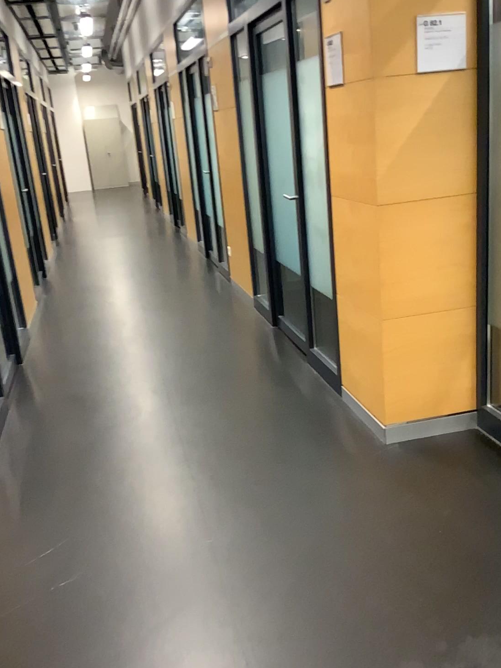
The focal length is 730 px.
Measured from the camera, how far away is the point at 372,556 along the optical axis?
250cm

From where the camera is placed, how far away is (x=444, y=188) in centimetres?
307

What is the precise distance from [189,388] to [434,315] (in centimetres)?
157

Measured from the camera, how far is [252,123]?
496 centimetres

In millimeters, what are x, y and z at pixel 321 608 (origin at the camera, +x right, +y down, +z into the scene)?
(218, 849, 2251)

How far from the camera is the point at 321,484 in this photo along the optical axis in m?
3.02

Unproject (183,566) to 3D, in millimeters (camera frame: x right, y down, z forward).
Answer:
(-233, 811, 2528)

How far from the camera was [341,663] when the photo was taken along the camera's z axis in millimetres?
2017

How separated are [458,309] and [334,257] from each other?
60cm

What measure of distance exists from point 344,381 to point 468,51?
159 centimetres

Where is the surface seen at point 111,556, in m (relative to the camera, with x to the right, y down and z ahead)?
(-0.50, 0.81, 2.63)

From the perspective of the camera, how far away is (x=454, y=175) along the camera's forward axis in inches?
120

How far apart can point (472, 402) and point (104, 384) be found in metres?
2.15

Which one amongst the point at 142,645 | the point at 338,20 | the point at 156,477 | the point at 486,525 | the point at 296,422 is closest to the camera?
the point at 142,645

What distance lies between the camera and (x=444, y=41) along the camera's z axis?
2898 millimetres

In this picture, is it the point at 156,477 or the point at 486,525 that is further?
the point at 156,477

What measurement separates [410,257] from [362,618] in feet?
5.08

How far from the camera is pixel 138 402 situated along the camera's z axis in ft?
13.3

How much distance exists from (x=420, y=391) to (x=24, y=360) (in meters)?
2.85

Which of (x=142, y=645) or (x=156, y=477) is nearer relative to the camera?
(x=142, y=645)

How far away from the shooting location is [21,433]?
3795 millimetres

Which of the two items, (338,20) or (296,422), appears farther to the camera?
(296,422)

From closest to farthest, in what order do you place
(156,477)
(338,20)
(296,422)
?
1. (338,20)
2. (156,477)
3. (296,422)
